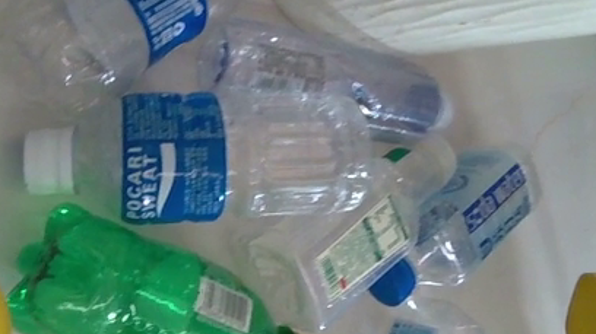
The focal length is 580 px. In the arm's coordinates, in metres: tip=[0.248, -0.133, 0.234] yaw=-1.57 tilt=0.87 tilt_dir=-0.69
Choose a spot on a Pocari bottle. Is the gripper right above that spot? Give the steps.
Pocari bottle: pixel (164, 158)
Where the gripper would land: (3, 239)
Gap right in the picture ≈ 0.050 m
Gap up in the picture ≈ 0.036 m
Picture right, in the arm's axes = (cos(yaw), sin(yaw)) = (cos(-1.57), sin(-1.57)) = (0.001, -1.000)
Picture up, in the arm's axes = (-sin(yaw), cos(yaw)) = (1.000, 0.001)
Move = gap right × picture right + gap up × picture up = 0.050 × (0.001, -1.000) + 0.036 × (1.000, 0.001) = (0.036, -0.050) m
Goal = tip + move = (0.248, -0.133) + (0.036, -0.050) = (0.284, -0.183) m
Length of the move = √(0.036² + (-0.050)²) = 0.062 m
Lined up (within 0.02 m)? 0.062 ≥ 0.02, so no
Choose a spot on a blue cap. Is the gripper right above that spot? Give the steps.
Blue cap: pixel (395, 286)
Where the gripper would land: (3, 239)
Gap right in the picture ≈ 0.218 m
Gap up in the picture ≈ -0.037 m
Picture right, in the arm's axes = (cos(yaw), sin(yaw)) = (cos(-1.57), sin(-1.57)) = (0.001, -1.000)
Picture up, in the arm's axes = (-sin(yaw), cos(yaw)) = (1.000, 0.001)
Move = gap right × picture right + gap up × picture up = 0.218 × (0.001, -1.000) + (-0.037) × (1.000, 0.001) = (-0.037, -0.218) m
Goal = tip + move = (0.248, -0.133) + (-0.037, -0.218) = (0.211, -0.351) m
Length of the move = √((-0.037)² + (-0.218)²) = 0.221 m
Lined up (within 0.02 m)? 0.221 ≥ 0.02, so no
